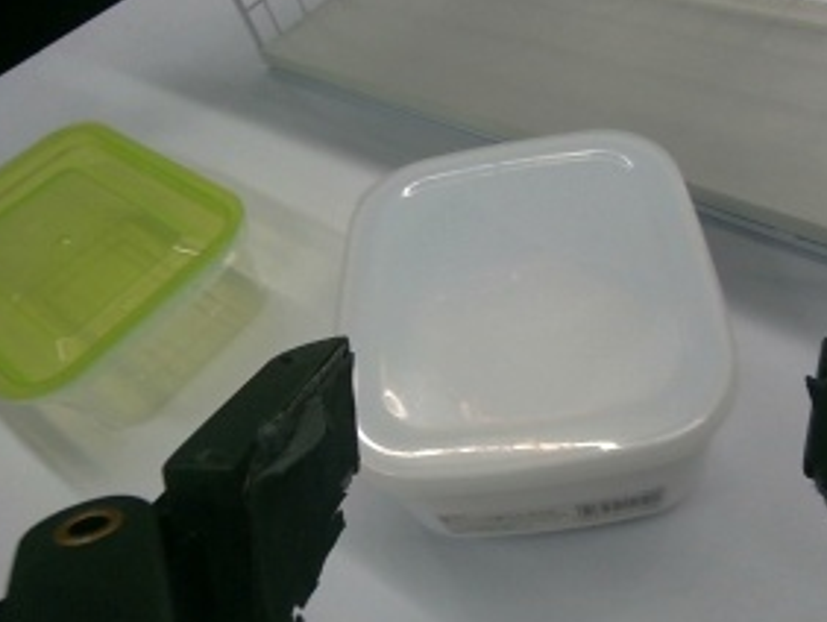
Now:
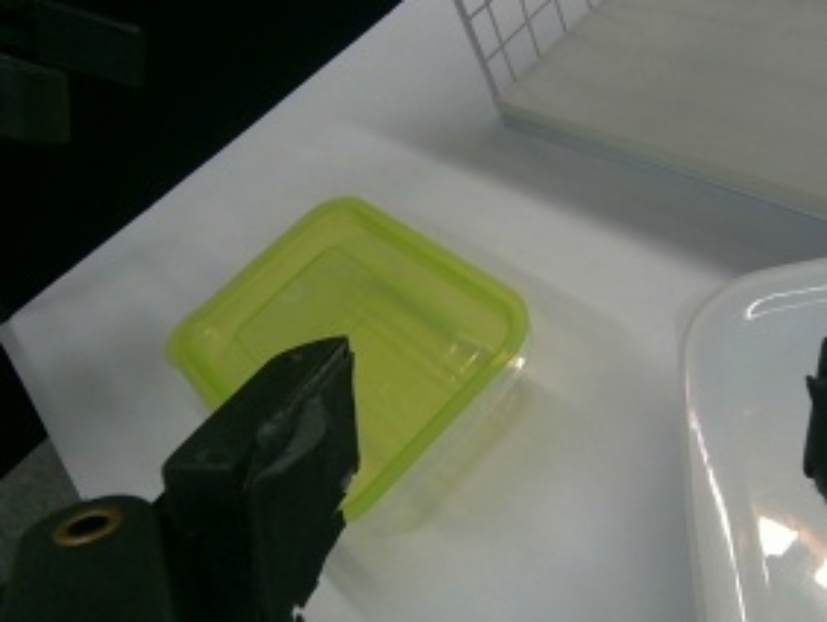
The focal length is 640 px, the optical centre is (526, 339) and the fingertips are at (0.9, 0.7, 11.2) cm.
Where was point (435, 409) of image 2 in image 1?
[143, 296]
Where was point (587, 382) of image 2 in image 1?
[318, 287]
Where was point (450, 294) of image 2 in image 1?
[177, 203]
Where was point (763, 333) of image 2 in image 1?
[417, 206]
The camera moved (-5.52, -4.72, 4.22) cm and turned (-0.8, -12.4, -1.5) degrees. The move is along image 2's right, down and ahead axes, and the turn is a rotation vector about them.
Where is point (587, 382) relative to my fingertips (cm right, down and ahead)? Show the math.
Match in image 1: (318, 287)
Lens distortion: small
With the camera's turn undone = (318, 287) rotated by (0.8, 12.4, 1.5) degrees = (464, 277)
Disparity in x = 464 - 587 = -123 px
Pixels from centre = 464 - 526 = -62 px
Depth = (focal length * move right - pixels from centre * move ahead) / disparity = (640 * (-5.52) - (-62) * 4.22) / (-123) = (-3532.8 - (-261.64)) / (-123) = -3271.16 / (-123) = 26.6 cm
Right of the camera = (x - centre x) * depth / focal length = (587 - 526) * 26.6 / 640 = 2.5 cm
Down from the camera = (y - centre y) * depth / focal length = (382 - 339) * 26.6 / 640 = 1.8 cm
Offset = (right, down, depth) - fingertips = (2.5, 1.8, 26.6) - (0.9, 0.7, 11.2) = (1.6, 1.1, 15.4) cm
Would closing now pinch that exact spot? no
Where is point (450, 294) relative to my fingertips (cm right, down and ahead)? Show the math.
Match in image 1: (177, 203)
Lens distortion: small
With the camera's turn undone = (177, 203) rotated by (0.8, 12.4, 1.5) degrees = (343, 199)
Disparity in x = 343 - 450 = -107 px
Pixels from centre = 343 - 526 = -183 px
Depth = (focal length * move right - pixels from centre * move ahead) / disparity = (640 * (-5.52) - (-183) * 4.22) / (-107) = (-3532.8 - (-772.26)) / (-107) = -2760.54 / (-107) = 25.8 cm
Right of the camera = (x - centre x) * depth / focal length = (450 - 526) * 25.8 / 640 = -3.1 cm
Down from the camera = (y - centre y) * depth / focal length = (294 - 339) * 25.8 / 640 = -1.8 cm
Offset = (right, down, depth) - fingertips = (-3.1, -1.8, 25.8) - (0.9, 0.7, 11.2) = (-4.0, -2.5, 14.6) cm
Would closing now pinch that exact spot? no
